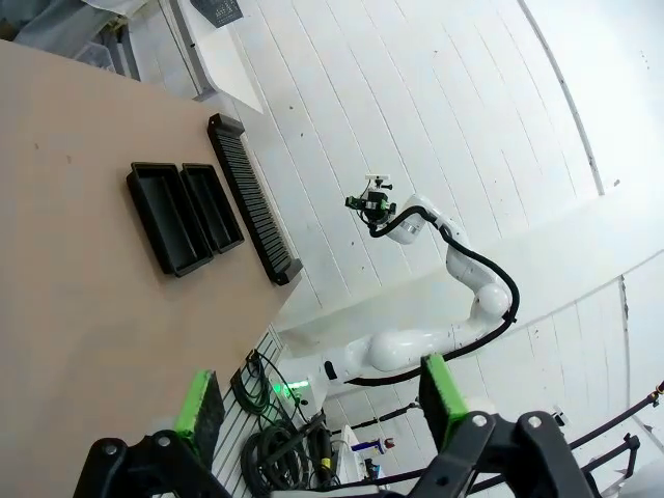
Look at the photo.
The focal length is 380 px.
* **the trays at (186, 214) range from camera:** 0.64 meters
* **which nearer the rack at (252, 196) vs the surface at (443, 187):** The rack at (252, 196)
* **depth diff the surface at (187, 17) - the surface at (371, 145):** -1.02 meters
